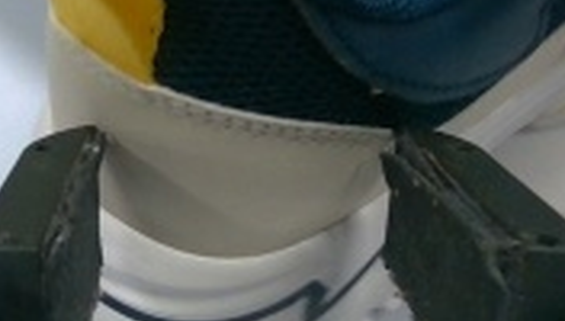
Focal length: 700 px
Guess how far the shoe seen at 261,11 is from the lens.
Maybe 8.2 cm.
Guess how far the spot at pixel 14,203 is from the lens.
Maybe 7.6 cm.
Guess how far the spot at pixel 11,24 is from the lens.
Maybe 20.8 cm.
Guess how far the spot at pixel 191,187 is from the lens.
Maybe 10.2 cm.
